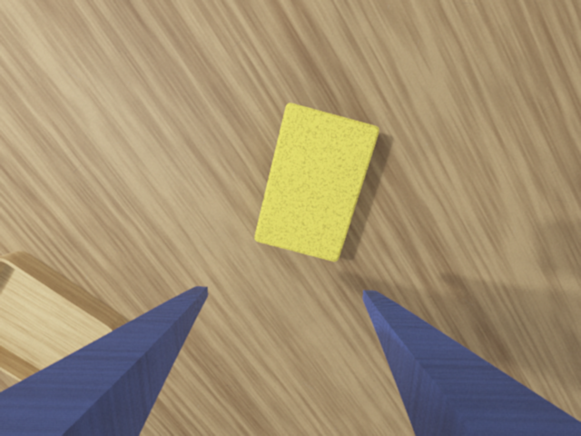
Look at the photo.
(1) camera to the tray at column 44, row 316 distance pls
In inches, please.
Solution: 10.6
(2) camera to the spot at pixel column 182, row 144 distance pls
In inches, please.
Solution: 9.1
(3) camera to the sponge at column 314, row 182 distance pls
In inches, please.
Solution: 8.3
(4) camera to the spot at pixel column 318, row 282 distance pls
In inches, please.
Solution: 10.0
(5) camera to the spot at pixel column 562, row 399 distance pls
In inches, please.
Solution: 10.7
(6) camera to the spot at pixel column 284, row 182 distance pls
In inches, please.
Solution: 8.3
